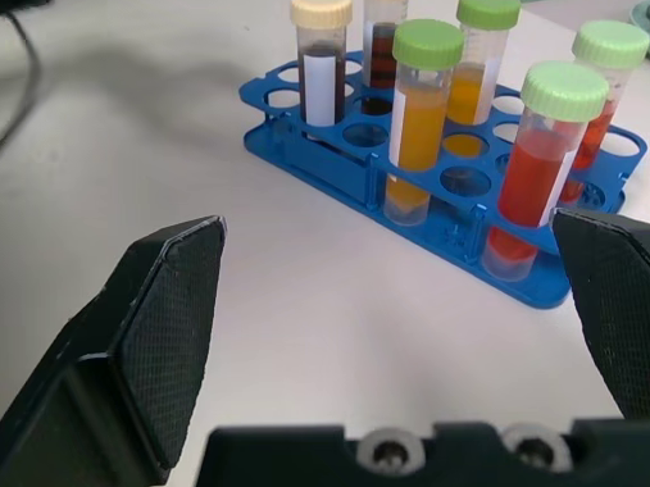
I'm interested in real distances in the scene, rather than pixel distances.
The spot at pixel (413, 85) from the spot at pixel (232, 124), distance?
194 mm.
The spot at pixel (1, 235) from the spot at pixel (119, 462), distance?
311 mm.
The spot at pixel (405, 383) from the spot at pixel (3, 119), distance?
387 mm.
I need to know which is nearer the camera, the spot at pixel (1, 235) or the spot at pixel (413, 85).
The spot at pixel (413, 85).
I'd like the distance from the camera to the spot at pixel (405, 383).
245 mm.
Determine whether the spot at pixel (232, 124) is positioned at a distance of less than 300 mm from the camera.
No.
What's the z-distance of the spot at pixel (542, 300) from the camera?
276 mm.
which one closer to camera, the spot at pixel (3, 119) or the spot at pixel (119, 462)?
The spot at pixel (119, 462).
